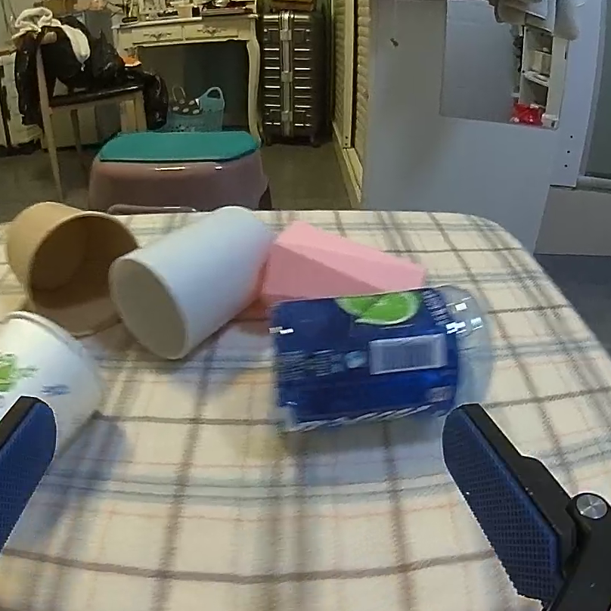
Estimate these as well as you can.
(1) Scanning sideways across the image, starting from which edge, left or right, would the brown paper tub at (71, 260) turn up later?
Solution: right
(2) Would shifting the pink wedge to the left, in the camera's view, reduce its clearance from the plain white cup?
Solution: yes
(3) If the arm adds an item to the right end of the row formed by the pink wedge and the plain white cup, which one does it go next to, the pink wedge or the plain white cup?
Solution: the pink wedge
